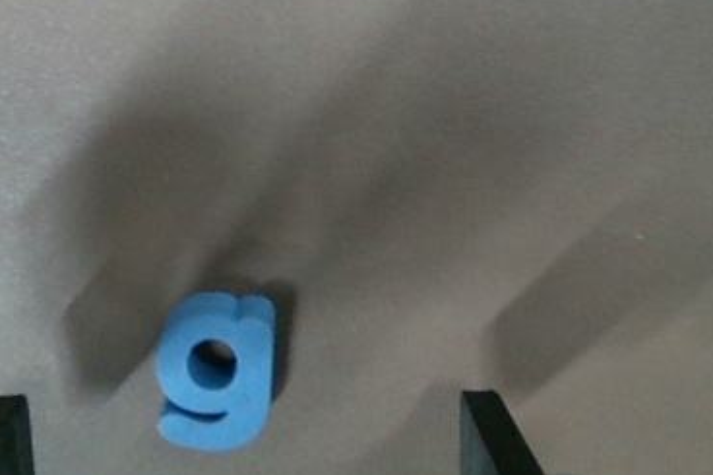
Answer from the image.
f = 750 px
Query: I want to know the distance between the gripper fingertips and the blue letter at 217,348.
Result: About 0.6 in from the blue letter at 217,348.
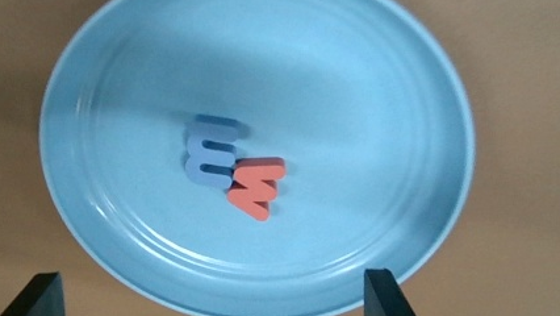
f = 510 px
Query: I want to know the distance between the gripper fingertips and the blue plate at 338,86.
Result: About 4.3 in from the blue plate at 338,86.
